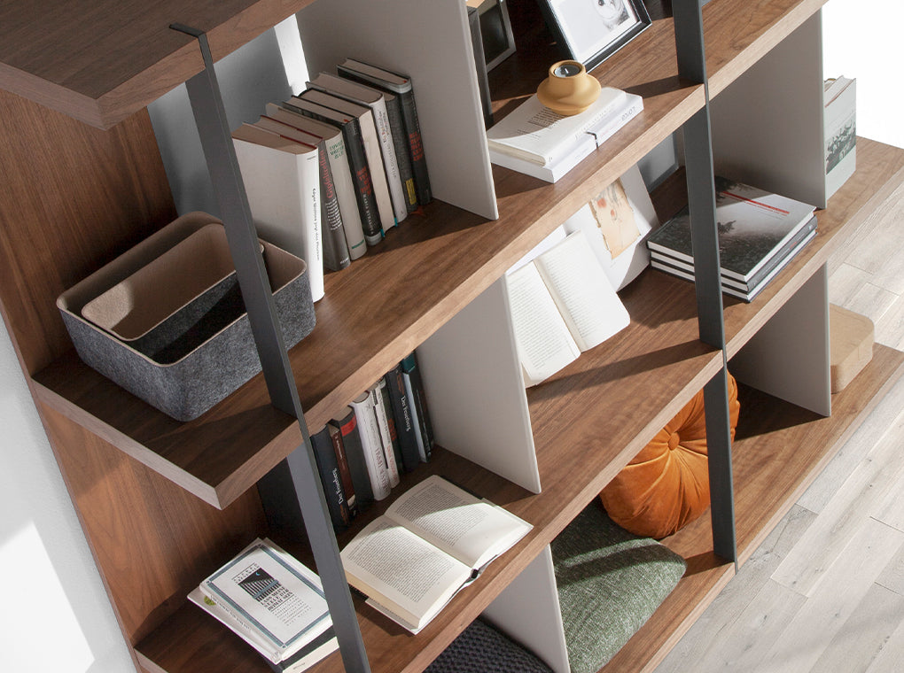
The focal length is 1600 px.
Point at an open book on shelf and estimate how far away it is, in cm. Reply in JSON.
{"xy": [427, 549], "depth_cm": 224.0}
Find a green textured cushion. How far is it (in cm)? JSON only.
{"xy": [607, 585], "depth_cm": 262.7}
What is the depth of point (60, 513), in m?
2.10
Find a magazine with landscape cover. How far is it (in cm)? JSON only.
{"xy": [738, 228], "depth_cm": 264.4}
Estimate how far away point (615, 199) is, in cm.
261.6
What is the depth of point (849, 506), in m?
2.91
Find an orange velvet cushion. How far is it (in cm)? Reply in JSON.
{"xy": [668, 475], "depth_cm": 266.4}
